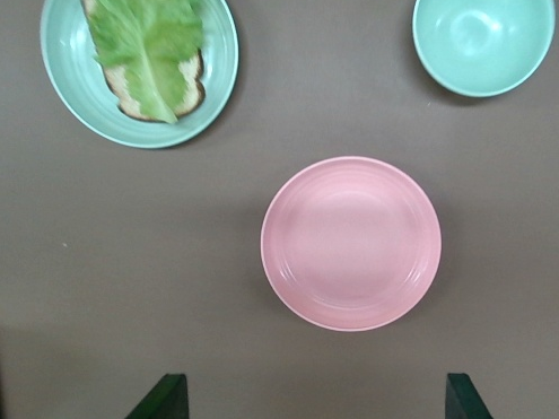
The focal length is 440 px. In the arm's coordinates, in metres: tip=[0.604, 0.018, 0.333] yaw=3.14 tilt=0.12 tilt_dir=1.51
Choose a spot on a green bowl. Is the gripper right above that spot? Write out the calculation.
Green bowl: at (483, 16)
Going straight down, the gripper lands at: (338, 209)
Error right in the image ≈ 0.157 m
Error up in the image ≈ 0.202 m
Image right, in the arm's axes = (cos(yaw), sin(yaw)) = (cos(3.14), sin(3.14)) = (-1.000, 0.002)
Image up, in the arm's axes = (-sin(yaw), cos(yaw)) = (-0.002, -1.000)
Move = error right × image right + error up × image up = 0.157 × (-1.000, 0.002) + 0.202 × (-0.002, -1.000) = (-0.157, -0.202) m
Target = tip + move = (0.604, 0.018) + (-0.157, -0.202) = (0.447, -0.184) m
Distance to move = √((-0.157)² + (-0.202)²) = 0.256 m
Lined up (within 0.02 m)? 0.256 ≥ 0.02, so no
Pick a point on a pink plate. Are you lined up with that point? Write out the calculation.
Pink plate: at (350, 229)
Going straight down, the gripper lands at: (338, 209)
Error right in the image ≈ 0.013 m
Error up in the image ≈ -0.024 m
Image right, in the arm's axes = (cos(yaw), sin(yaw)) = (cos(3.14), sin(3.14)) = (-1.000, 0.002)
Image up, in the arm's axes = (-sin(yaw), cos(yaw)) = (-0.002, -1.000)
Move = error right × image right + error up × image up = 0.013 × (-1.000, 0.002) + (-0.024) × (-0.002, -1.000) = (-0.013, 0.024) m
Target = tip + move = (0.604, 0.018) + (-0.013, 0.024) = (0.591, 0.042) m
Distance to move = √((-0.013)² + 0.024²) = 0.027 m
Lined up (within 0.02 m)? 0.027 ≥ 0.02, so no
